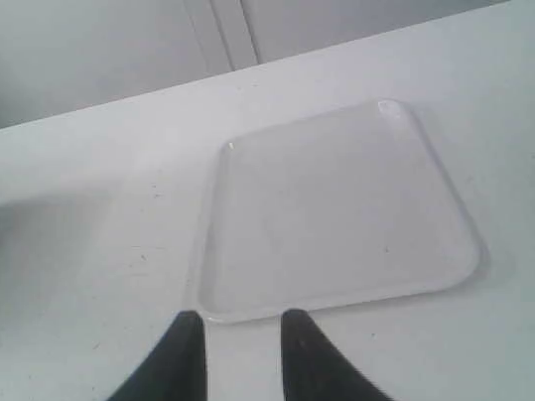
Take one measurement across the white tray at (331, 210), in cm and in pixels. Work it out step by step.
True span ≈ 20.4 cm
Opposite edges: (201, 228), (449, 189)
Span in pixels = √((449 − 201)² + (228 − 189)²) = 251 px
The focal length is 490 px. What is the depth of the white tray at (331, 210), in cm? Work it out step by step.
Distance = focal length × true span ÷ span in pixels = 490 × 20.4 ÷ 251 = 39.8 cm
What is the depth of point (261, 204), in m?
0.434
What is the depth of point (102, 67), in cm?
103.9
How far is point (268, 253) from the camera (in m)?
0.383
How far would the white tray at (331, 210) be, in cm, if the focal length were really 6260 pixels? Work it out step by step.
Distance = focal length × true span ÷ span in pixels = 6260 × 20.4 ÷ 251 = 508.8 cm
